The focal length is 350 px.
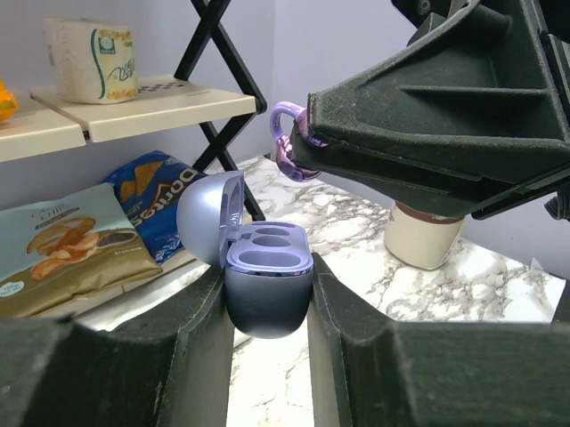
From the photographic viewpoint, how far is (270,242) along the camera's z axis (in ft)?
0.415

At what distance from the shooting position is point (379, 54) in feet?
2.207

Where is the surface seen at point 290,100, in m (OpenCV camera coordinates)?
(0.008, -0.294, 0.870)

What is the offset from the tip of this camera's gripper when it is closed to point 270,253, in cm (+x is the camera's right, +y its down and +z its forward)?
(0.1, -0.7, -3.6)

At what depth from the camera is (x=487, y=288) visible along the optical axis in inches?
20.34

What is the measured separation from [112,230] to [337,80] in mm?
548

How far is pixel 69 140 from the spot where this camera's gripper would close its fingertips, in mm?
311

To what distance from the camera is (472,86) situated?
0.397 feet

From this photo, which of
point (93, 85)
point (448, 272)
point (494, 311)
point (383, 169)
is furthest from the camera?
point (448, 272)

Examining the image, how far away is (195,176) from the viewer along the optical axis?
0.569m

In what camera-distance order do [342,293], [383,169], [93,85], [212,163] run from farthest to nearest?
[212,163]
[93,85]
[383,169]
[342,293]

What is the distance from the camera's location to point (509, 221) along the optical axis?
0.609 m

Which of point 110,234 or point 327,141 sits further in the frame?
point 110,234

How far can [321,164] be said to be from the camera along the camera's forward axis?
0.115 meters

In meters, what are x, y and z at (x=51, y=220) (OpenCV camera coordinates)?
(-0.345, 0.004, 0.505)

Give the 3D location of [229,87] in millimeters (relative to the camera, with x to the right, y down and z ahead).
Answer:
(-133, -298, 796)

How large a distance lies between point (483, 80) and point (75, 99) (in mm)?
483

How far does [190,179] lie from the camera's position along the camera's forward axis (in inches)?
22.39

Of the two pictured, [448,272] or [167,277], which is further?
[448,272]

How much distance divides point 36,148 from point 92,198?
22.9 cm

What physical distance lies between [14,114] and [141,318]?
17.16 inches

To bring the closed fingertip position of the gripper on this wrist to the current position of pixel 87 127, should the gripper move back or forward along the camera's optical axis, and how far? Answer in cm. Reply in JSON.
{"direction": "forward", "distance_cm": 21.7}

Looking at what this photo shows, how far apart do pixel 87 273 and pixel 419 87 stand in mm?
436

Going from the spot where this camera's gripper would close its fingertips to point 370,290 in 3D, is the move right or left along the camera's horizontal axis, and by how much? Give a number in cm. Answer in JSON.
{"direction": "right", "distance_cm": 3.0}

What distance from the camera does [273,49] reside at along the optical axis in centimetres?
85.1

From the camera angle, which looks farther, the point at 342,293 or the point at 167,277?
the point at 167,277

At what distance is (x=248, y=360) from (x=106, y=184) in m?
0.408
